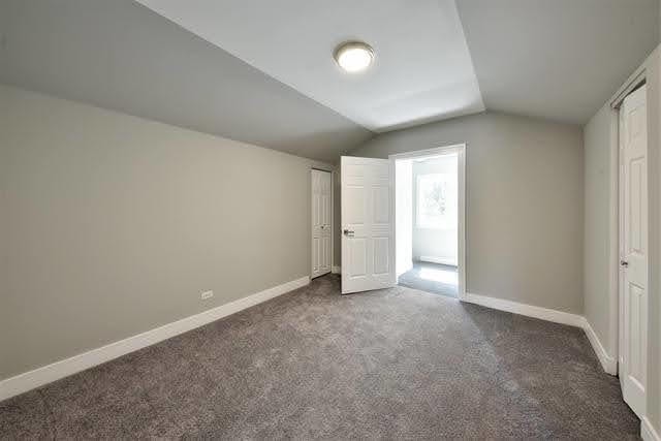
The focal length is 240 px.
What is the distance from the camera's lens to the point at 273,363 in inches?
77.9

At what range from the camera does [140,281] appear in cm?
224

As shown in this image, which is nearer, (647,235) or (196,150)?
(647,235)

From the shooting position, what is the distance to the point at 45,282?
176 cm

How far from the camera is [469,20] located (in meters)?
1.43

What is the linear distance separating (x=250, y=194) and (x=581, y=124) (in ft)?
12.3

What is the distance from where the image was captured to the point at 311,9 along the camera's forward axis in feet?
4.59

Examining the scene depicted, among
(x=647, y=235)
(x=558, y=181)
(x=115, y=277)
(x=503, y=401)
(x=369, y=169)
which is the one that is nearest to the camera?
(x=647, y=235)

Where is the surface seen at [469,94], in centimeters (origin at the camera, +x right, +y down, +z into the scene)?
(147, -133, 252)

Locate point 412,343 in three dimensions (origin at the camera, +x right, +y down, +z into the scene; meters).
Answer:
(0.78, 1.16, 2.25)

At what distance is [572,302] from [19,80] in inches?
200

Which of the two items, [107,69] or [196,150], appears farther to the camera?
[196,150]

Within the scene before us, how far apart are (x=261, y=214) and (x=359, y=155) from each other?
77.8 inches

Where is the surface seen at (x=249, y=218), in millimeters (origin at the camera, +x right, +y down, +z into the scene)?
(-1078, -27, 3160)

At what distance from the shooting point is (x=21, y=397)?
1.62 meters

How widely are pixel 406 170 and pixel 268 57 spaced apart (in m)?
3.33

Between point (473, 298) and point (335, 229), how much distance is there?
2.45 metres

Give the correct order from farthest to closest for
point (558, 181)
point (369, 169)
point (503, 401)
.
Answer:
point (369, 169) → point (558, 181) → point (503, 401)

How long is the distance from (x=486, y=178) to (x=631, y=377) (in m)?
2.16

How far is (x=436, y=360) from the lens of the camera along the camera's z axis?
1.98 meters

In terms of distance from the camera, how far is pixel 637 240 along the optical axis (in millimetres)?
1474

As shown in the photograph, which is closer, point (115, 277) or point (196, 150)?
point (115, 277)

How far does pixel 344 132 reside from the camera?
3533 mm
